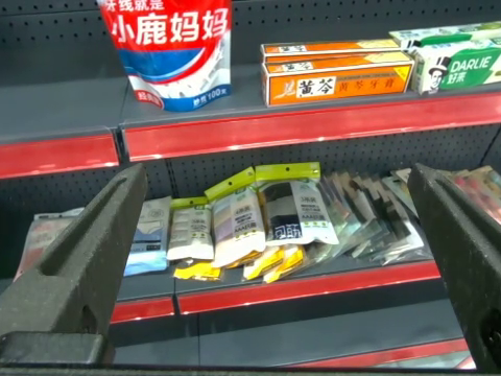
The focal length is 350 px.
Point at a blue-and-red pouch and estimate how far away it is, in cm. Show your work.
Position in the image: (167, 47)
Endpoints: (119, 55), (230, 55)
Apparent size = 230 - 119 = 111 px
Real size: about 12.8 cm
Distance = focal length * real size / apparent size = 350 * 12.8 / 111 = 40.4 cm
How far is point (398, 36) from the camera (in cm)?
48.1
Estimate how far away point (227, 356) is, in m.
0.991
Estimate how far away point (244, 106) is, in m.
0.434
